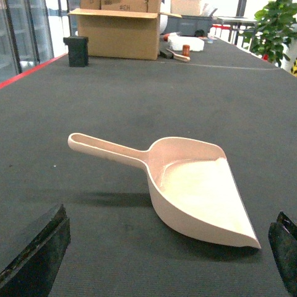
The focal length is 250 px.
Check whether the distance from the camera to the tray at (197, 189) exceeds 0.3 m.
yes
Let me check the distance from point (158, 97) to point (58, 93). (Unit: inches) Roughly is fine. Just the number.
14
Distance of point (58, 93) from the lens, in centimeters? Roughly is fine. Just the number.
87
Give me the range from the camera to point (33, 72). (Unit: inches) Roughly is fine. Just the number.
43
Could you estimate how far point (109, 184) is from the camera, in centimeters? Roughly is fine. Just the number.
44
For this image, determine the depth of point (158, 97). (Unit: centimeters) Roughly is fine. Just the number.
89
